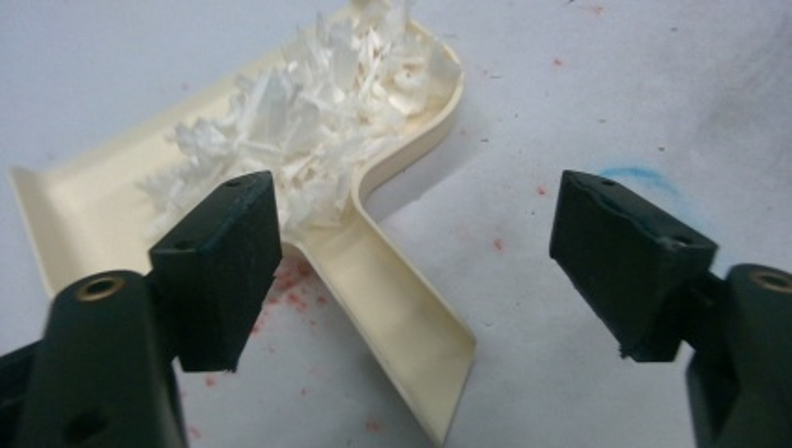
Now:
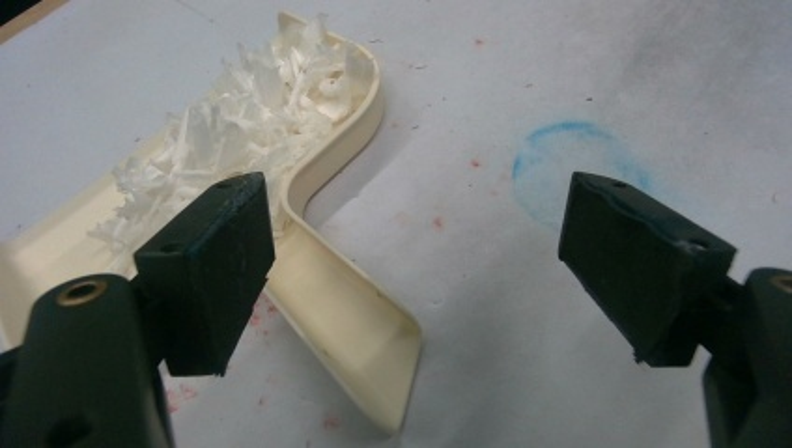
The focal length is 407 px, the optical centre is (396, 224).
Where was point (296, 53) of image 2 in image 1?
[373, 34]
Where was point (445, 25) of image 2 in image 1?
[525, 36]
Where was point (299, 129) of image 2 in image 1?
[370, 119]
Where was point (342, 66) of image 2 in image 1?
[423, 61]
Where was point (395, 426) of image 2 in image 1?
[440, 438]
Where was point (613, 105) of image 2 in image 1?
[683, 160]
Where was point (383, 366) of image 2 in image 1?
[431, 378]
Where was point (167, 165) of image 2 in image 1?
[230, 131]
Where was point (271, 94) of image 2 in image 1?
[345, 75]
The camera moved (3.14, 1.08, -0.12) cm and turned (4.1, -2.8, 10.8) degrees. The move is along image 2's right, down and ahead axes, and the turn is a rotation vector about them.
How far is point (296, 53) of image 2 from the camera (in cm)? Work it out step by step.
Same point in image 1: (373, 34)
Lens distortion: small
Corrected for the turn = (373, 34) rotated by (-4.1, 2.8, -10.8) degrees = (362, 74)
Shift in x = 362 - 296 = 66 px
Pixels from centre = 362 - 396 = -34 px
Depth = (focal length * move right - pixels from centre * move ahead) / shift = (407 * 3.14 - (-34) * (-0.12)) / 66 = (1277.98 - 4.08) / 66 = 1273.9 / 66 = 19.3 cm
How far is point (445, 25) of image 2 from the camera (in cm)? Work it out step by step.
Same point in image 1: (525, 36)
Lens distortion: small
Corrected for the turn = (525, 36) rotated by (-4.1, 2.8, -10.8) degrees = (508, 46)
Shift in x = 508 - 445 = 63 px
Pixels from centre = 508 - 396 = 112 px
Depth = (focal length * move right - pixels from centre * move ahead) / shift = (407 * 3.14 - 112 * (-0.12)) / 63 = (1277.98 - (-13.44)) / 63 = 1291.42 / 63 = 20.5 cm
